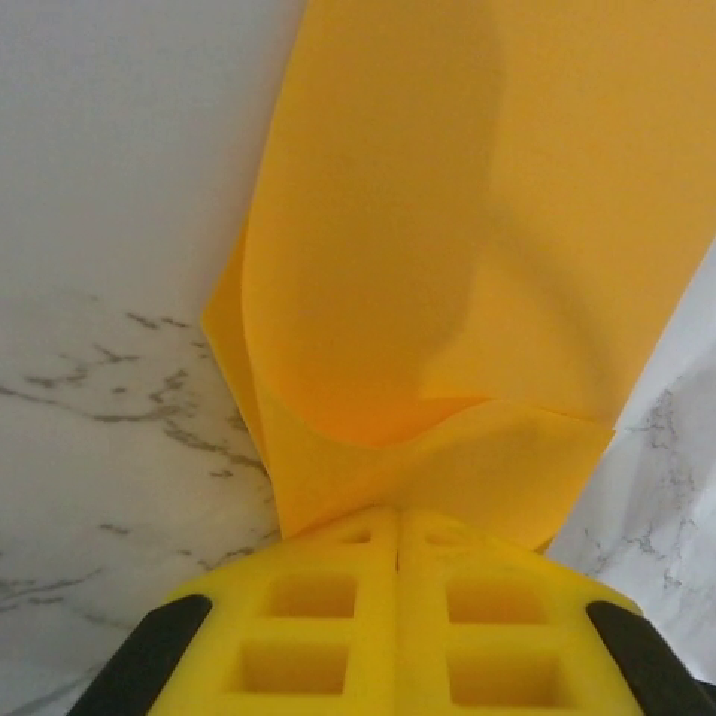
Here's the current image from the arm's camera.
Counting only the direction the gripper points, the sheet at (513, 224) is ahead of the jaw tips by 0.013 metres.
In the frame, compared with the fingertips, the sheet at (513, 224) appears higher.
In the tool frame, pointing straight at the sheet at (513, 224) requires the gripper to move up.
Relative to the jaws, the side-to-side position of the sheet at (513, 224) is 0.016 metres right.
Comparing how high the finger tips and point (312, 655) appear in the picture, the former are higher.
